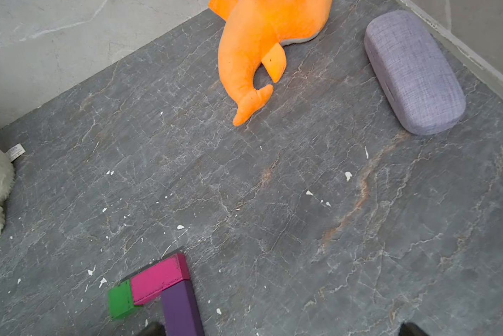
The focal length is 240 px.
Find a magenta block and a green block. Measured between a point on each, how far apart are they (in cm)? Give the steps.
Magenta block: at (169, 272), depth: about 25.7 cm
Green block: at (122, 306), depth: about 25.5 cm
Offset in the image plane: about 6.0 cm
Depth offset = 25.7 - 25.5 = 0.2 cm
Straight-line distance = sqrt(offset in the image plane^2 + depth offset^2) = sqrt(6.0^2 + 0.2^2) = 6.0 cm
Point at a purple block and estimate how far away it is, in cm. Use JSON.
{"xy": [185, 335], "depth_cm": 23.3}
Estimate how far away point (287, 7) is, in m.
0.287
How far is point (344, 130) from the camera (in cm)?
28.4
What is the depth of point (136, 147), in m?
0.341
